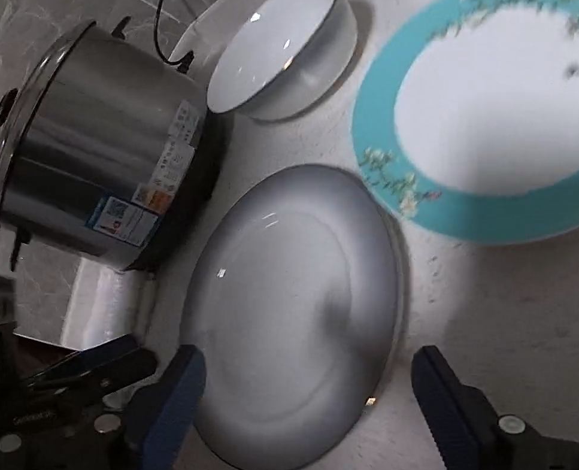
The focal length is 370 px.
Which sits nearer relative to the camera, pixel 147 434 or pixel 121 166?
pixel 147 434

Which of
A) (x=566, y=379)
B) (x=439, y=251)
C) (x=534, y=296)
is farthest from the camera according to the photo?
(x=439, y=251)

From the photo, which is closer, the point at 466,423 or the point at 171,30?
the point at 466,423

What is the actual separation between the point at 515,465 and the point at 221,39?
68.0 cm

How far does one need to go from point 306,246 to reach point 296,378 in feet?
0.282

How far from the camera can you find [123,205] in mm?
316

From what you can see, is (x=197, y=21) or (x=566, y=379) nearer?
(x=566, y=379)

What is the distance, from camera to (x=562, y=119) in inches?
5.48

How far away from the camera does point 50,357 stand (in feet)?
1.786

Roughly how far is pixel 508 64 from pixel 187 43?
0.570 metres

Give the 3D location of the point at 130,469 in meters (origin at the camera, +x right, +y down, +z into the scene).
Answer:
(-0.035, 0.050, 0.062)

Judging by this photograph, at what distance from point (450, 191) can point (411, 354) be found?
0.083 metres

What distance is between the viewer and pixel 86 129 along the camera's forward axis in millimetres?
278

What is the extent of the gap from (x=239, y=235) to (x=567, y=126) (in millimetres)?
244

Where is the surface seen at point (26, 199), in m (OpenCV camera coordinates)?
(-0.240, -0.036, 0.272)

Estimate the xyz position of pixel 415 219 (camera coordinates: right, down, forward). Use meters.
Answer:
(0.061, -0.008, 0.172)

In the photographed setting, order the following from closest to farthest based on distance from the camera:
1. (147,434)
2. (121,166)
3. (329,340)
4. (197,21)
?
(147,434)
(329,340)
(121,166)
(197,21)

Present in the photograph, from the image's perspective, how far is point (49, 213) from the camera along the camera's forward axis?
0.292 metres

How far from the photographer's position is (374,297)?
0.188 meters

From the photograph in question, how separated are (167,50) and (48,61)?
14.39 inches

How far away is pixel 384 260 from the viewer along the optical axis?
7.35 inches

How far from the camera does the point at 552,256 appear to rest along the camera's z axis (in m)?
0.128

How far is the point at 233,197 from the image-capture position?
13.29 inches
